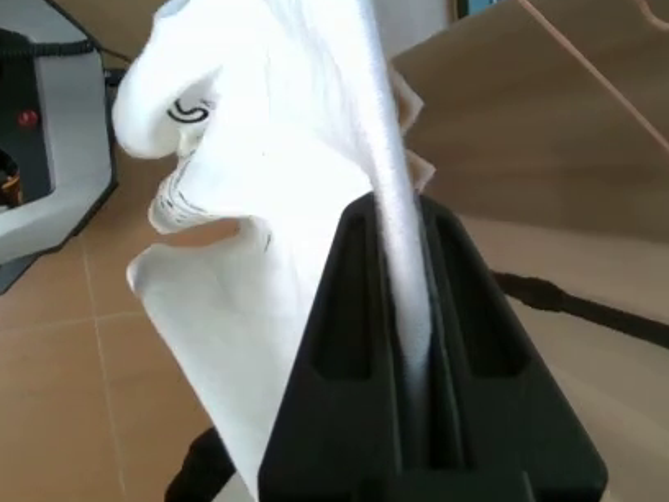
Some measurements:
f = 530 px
What is the distance between the camera and pixel (491, 87) (millimeters)? No need to be exact. Digits only.

981

Of the two, pixel (72, 115) and pixel (54, 304), which is closest to the camera?

pixel (72, 115)

Say the depth of pixel (140, 442). In millimeters, please. No need to be exact. Digits only.

1318

